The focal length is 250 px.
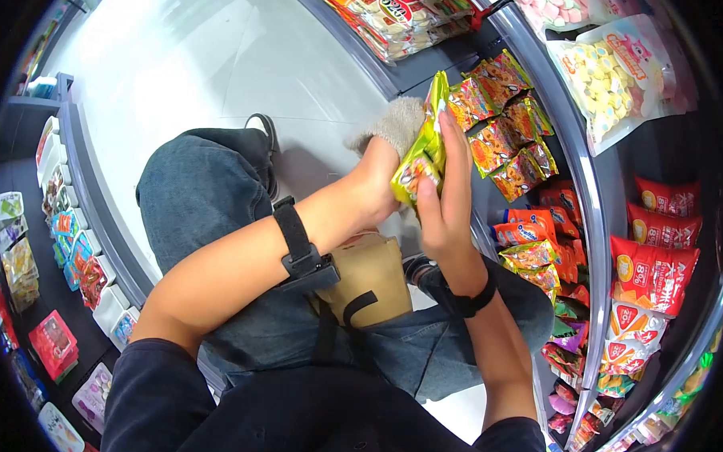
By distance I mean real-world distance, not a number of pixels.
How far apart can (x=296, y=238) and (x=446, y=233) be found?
0.484 ft

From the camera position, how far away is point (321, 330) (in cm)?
40.8

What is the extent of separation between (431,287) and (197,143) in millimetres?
364

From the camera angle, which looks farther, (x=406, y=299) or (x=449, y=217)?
(x=406, y=299)

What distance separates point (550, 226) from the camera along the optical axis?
520 mm

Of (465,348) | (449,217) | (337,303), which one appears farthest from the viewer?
(337,303)

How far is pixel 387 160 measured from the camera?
0.703ft

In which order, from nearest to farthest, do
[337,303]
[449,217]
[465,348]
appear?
[449,217]
[465,348]
[337,303]

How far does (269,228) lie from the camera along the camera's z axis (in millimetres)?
213

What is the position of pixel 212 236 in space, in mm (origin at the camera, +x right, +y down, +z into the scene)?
(-156, 10, 223)

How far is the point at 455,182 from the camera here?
9.06 inches

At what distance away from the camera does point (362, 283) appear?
19.77 inches

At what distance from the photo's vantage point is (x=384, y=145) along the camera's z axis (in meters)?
0.215

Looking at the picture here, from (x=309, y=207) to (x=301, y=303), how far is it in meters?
0.231

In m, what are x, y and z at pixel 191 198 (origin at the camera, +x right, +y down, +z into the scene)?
(-0.167, -0.028, 0.199)

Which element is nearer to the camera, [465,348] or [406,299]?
[465,348]

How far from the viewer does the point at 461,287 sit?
27.4 centimetres

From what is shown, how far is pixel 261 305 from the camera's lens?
0.961ft

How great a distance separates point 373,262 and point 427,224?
0.273 meters

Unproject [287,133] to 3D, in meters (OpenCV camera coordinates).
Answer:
(-0.237, -0.296, 0.720)

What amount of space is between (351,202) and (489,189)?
0.593m

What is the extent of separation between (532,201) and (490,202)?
179 mm
